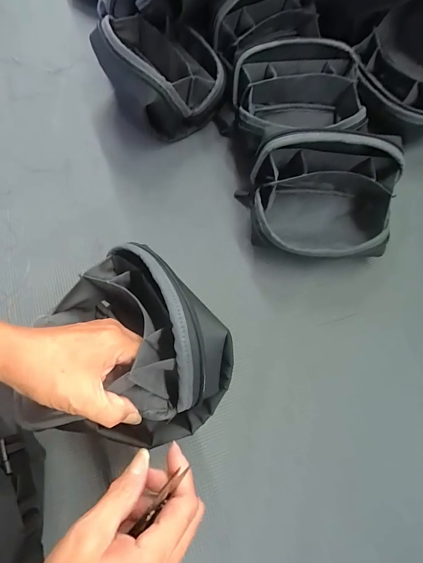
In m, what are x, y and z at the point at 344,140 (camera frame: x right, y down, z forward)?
(0.143, -0.152, 0.354)

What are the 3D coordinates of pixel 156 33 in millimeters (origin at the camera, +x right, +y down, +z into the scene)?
(-79, -353, 467)

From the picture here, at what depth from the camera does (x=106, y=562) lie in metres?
0.178

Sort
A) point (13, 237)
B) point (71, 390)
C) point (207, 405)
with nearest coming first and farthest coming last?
point (71, 390) → point (207, 405) → point (13, 237)

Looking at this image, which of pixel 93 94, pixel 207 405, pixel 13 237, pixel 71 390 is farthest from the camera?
pixel 93 94

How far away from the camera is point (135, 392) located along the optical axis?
24.0cm

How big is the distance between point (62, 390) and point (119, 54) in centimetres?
40.2

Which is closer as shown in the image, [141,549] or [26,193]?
[141,549]

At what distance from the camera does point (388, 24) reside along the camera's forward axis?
0.477 metres

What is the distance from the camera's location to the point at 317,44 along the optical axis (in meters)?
0.428

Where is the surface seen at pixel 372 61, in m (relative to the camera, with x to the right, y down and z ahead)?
(0.238, -0.326, 0.486)

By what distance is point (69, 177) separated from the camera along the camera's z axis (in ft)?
1.596

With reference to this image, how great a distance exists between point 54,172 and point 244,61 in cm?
30.8

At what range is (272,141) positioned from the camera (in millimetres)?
361

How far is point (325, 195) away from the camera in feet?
1.375

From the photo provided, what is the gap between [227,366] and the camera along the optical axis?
262mm

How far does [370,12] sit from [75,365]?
1.943 ft

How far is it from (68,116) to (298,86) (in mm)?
368

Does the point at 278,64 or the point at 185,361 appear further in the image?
the point at 278,64

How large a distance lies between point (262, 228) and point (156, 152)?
0.223 metres

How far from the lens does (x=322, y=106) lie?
18.32 inches

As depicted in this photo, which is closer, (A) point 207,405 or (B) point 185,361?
(B) point 185,361

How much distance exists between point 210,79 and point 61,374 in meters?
0.417
